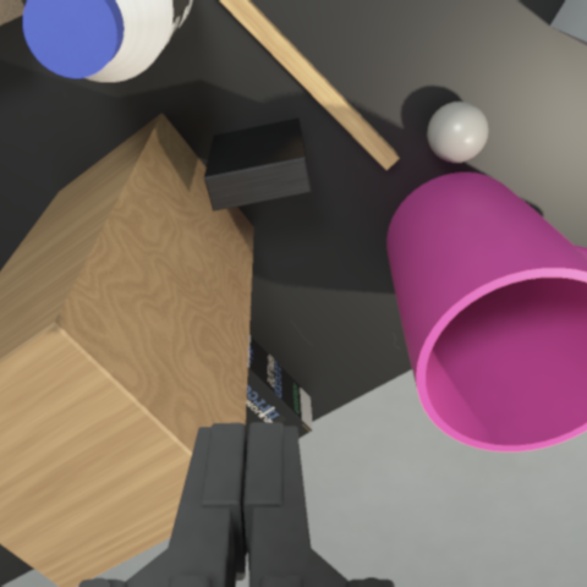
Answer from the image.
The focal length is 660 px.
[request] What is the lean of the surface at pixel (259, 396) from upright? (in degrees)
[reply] 90
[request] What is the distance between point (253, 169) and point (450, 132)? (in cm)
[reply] 11
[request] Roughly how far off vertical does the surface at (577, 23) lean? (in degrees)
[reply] 0
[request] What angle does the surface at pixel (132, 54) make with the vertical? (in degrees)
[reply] 25
